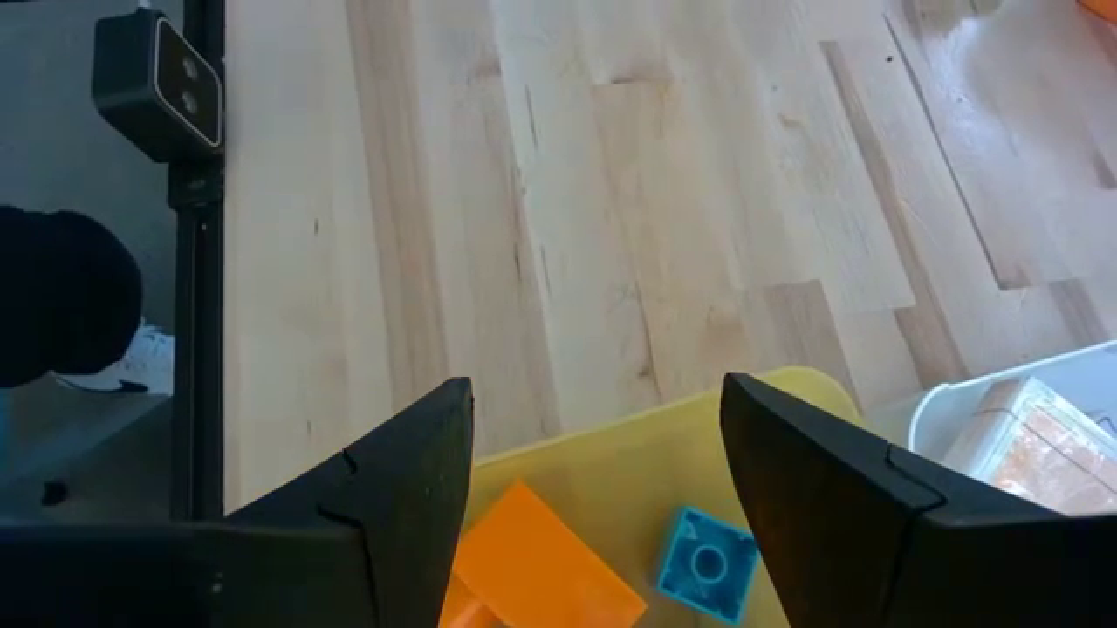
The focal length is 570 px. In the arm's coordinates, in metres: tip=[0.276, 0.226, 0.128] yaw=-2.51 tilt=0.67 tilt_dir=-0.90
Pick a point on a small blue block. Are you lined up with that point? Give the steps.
Small blue block: pixel (709, 559)
Where the gripper would land, going straight down: (589, 454)
Gap right in the picture ≈ 0.043 m
Gap up in the picture ≈ -0.039 m
Picture right, in the arm's axes = (cos(yaw), sin(yaw)) = (cos(-2.51), sin(-2.51)) = (-0.807, -0.590)
Picture up, in the arm's axes = (-sin(yaw), cos(yaw)) = (0.590, -0.807)
Move = gap right × picture right + gap up × picture up = 0.043 × (-0.807, -0.590) + (-0.039) × (0.590, -0.807) = (-0.058, 0.006) m
New position = tip + move = (0.276, 0.226) + (-0.058, 0.006) = (0.218, 0.232) m
Length of the move = √((-0.058)² + 0.006²) = 0.058 m
Lined up (within 0.02 m)? 0.058 ≥ 0.02, so no
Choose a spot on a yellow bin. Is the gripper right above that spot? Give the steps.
Yellow bin: pixel (576, 449)
Where the gripper would land, going straight down: (589, 454)
Gap right in the picture ≈ -0.005 m
Gap up in the picture ≈ 0.003 m
Picture right, in the arm's axes = (cos(yaw), sin(yaw)) = (cos(-2.51), sin(-2.51)) = (-0.807, -0.590)
Picture up, in the arm's axes = (-sin(yaw), cos(yaw)) = (0.590, -0.807)
Move = gap right × picture right + gap up × picture up = -0.005 × (-0.807, -0.590) + 0.003 × (0.590, -0.807) = (0.006, 0.001) m
New position = tip + move = (0.276, 0.226) + (0.006, 0.001) = (0.282, 0.227) m
Length of the move = √(0.006² + 0.001²) = 0.006 m
Lined up (within 0.02 m)? 0.006 < 0.02, so yes
